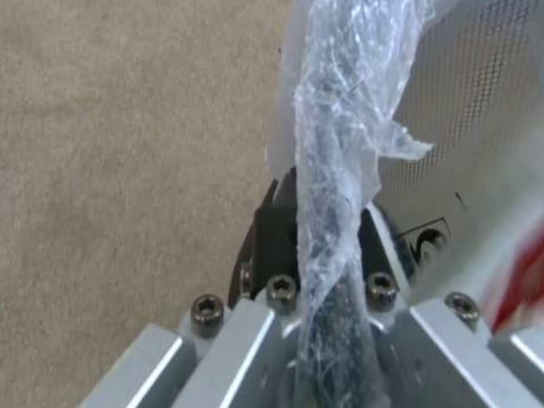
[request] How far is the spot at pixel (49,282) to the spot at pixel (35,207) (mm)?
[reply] 62 mm
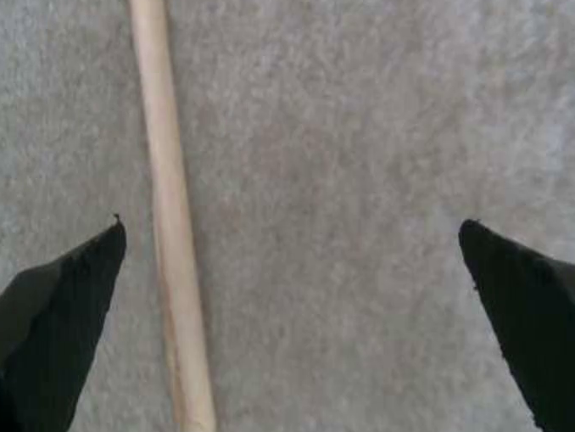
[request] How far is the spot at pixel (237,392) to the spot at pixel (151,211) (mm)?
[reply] 77 mm
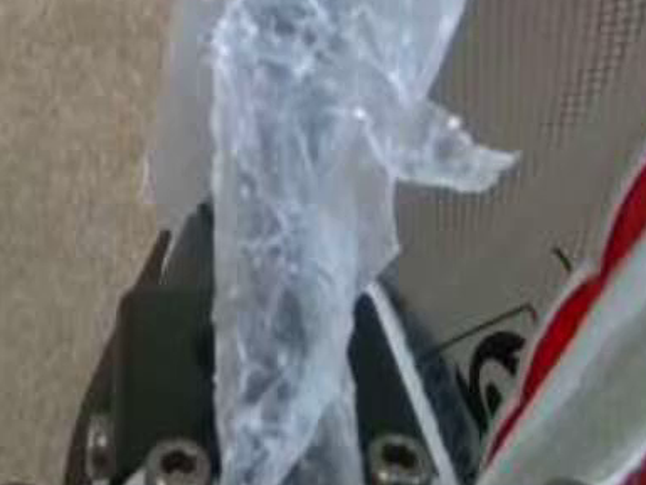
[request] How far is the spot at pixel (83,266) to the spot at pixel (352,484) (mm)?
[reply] 322 mm
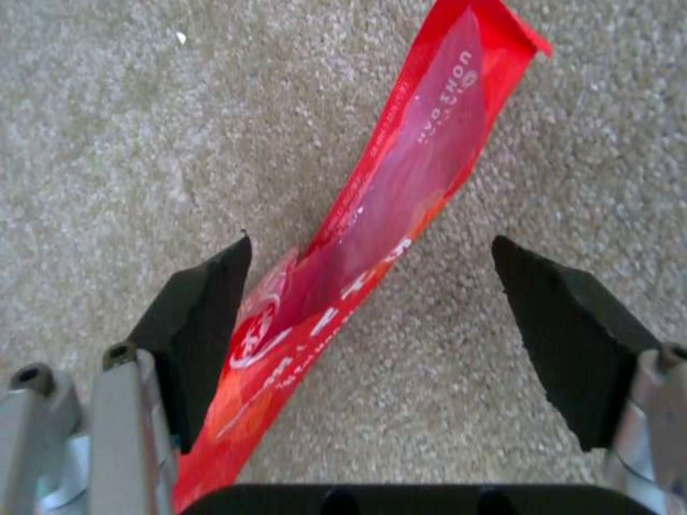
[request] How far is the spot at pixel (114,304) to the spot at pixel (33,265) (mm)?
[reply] 66 mm
